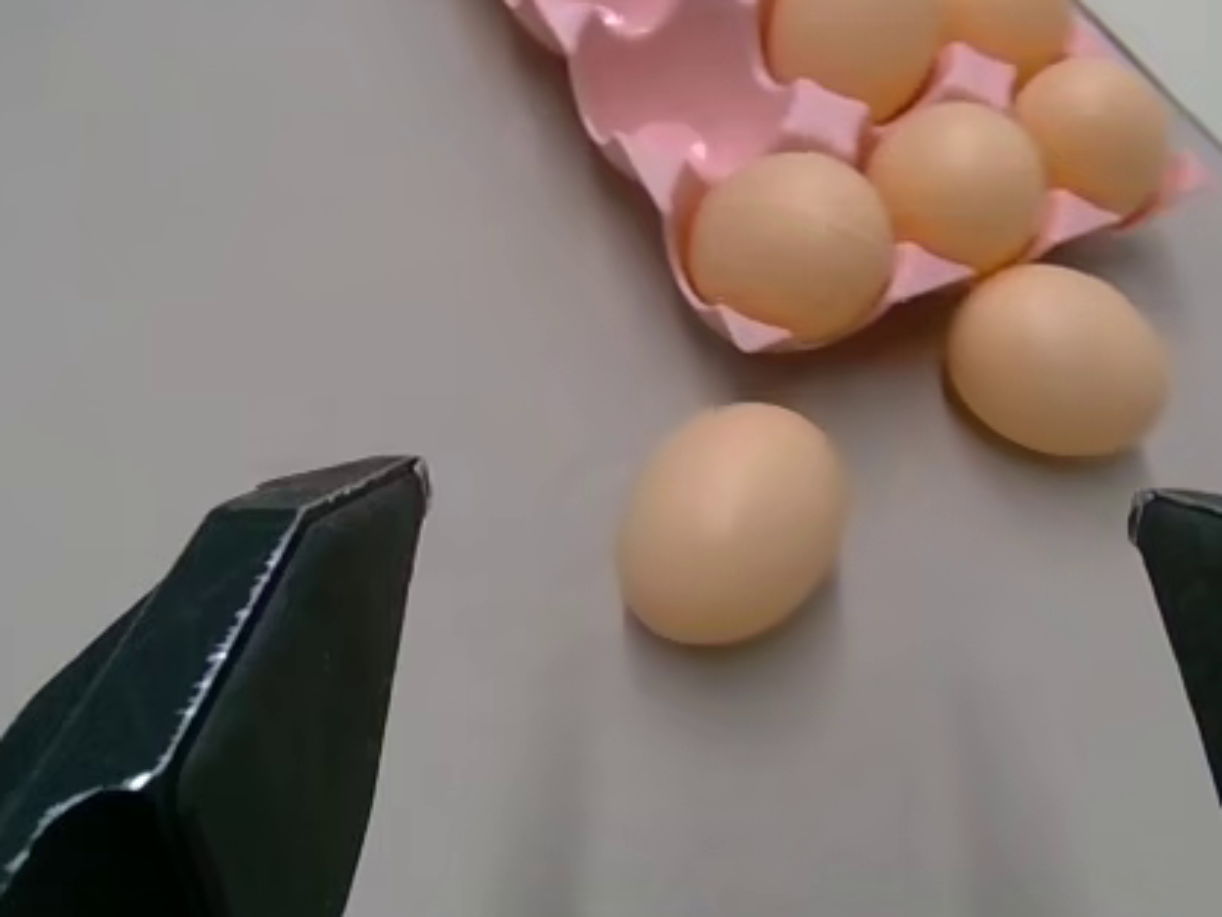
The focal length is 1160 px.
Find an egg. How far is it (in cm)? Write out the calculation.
Position in the image: (735, 512)
Endpoints: (638, 618), (821, 435)
Span in pixels = √((821 - 638)² + (618 - 435)²) = 259 px
Real span ≈ 4.9 cm
Distance from the camera = focal length × real span / span in pixels = 1160 × 4.9 / 259 = 21.9 cm
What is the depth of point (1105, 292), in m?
0.25
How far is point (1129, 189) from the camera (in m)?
0.27
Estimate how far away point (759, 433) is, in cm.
21.3
